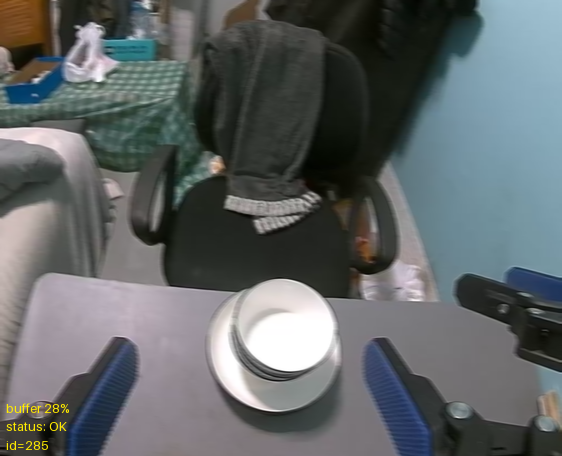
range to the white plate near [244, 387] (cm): 36.6
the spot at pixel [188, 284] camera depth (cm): 73.1
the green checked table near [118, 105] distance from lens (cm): 129.4
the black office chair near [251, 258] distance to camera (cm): 81.0
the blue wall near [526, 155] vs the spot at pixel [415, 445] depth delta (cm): 55.3
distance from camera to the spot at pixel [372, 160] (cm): 128.1
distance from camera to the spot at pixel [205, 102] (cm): 78.3
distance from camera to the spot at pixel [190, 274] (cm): 74.5
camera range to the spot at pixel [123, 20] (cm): 149.3
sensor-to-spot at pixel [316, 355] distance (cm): 33.6
